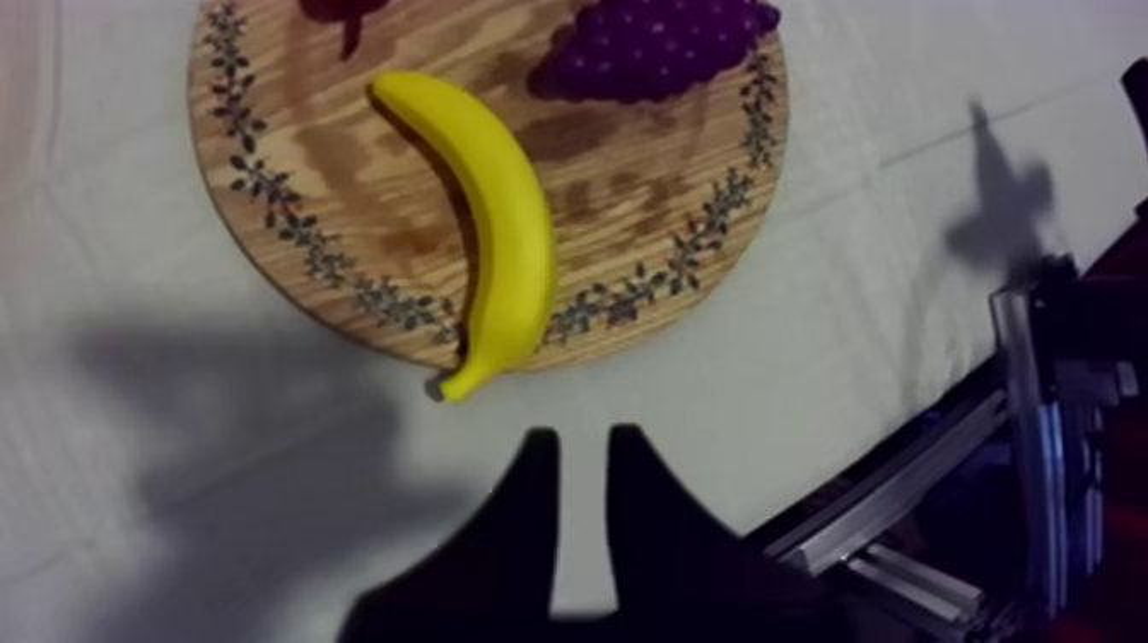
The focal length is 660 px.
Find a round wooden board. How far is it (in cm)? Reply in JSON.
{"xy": [340, 204], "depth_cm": 30.3}
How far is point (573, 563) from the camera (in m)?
0.335
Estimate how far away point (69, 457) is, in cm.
26.2
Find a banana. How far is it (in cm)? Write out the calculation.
Location: (433, 106)
Edge pixels: (445, 83), (510, 367)
Size in pixels = √((510 - 445)² + (367 - 83)²) = 291 px
Actual size ≈ 13.8 cm
Depth = focal length · actual size / size in pixels = 660 · 13.8 / 291 = 31.3 cm
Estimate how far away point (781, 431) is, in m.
0.379
